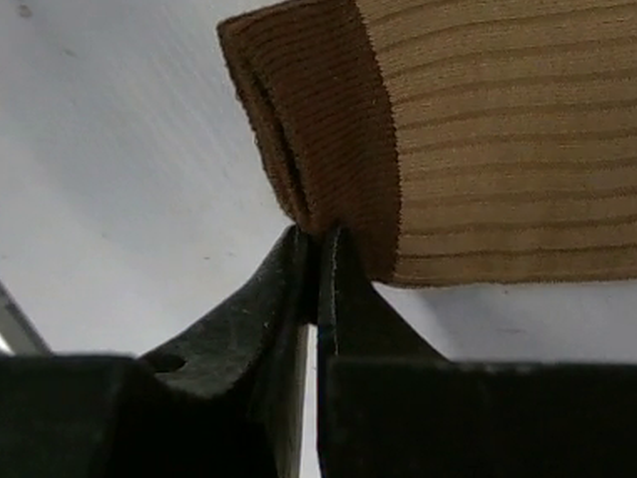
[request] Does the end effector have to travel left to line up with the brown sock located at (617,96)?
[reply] no
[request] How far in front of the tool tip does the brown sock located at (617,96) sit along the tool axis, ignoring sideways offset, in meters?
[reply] 0.016 m
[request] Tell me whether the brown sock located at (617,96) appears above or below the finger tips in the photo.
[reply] above
